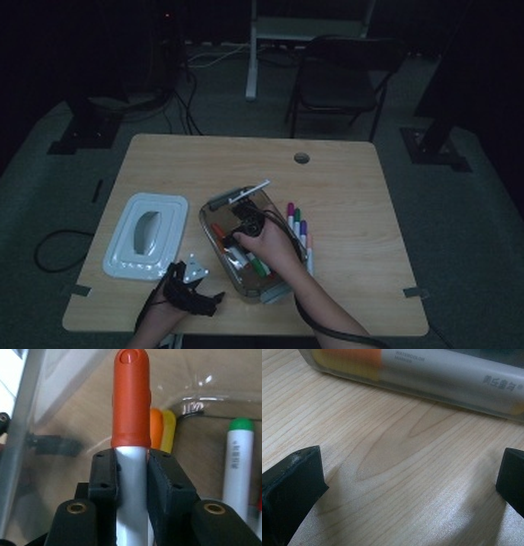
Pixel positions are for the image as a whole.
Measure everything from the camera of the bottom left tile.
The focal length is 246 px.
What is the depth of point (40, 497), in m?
0.241
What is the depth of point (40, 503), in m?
0.240
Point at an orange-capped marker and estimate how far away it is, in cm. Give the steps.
Pixel: (131, 397)
Endpoints: (113, 396), (150, 396)
Span in the image = 150 − 113 = 37 px
True span ≈ 1.8 cm
Depth = focal length × true span / span in the image = 246 × 1.8 / 37 = 12.0 cm
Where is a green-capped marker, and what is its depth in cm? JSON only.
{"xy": [239, 462], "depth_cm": 15.6}
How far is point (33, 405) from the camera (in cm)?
9.2
